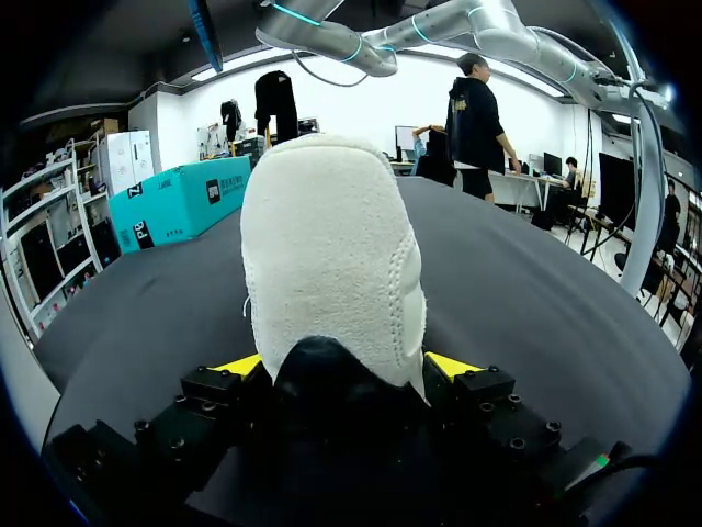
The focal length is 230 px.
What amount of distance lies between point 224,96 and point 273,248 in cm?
392.9

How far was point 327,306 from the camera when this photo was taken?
71 mm

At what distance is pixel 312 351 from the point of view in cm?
6.8

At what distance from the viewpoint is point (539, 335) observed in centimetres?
12.6

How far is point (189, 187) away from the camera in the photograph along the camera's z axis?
0.368m

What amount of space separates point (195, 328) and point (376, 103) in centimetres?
337.5

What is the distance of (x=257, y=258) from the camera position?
0.237 feet

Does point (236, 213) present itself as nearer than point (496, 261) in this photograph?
No

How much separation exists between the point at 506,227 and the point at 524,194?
4.200 meters

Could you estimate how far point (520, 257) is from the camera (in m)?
0.235

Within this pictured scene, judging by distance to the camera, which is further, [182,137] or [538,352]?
[182,137]

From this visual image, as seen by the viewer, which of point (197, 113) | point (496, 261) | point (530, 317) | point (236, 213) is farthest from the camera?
point (197, 113)

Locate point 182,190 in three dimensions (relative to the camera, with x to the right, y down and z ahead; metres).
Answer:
(-0.325, -0.154, 0.348)

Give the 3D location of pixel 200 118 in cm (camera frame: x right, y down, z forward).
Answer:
(-233.2, -236.5, 248.0)

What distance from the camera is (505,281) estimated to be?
7.67 inches

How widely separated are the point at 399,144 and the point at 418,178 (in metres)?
2.286

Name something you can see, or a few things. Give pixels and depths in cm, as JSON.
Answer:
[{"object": "shoe", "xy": [328, 264], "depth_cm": 7.0}]

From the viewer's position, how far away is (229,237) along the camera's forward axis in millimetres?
373
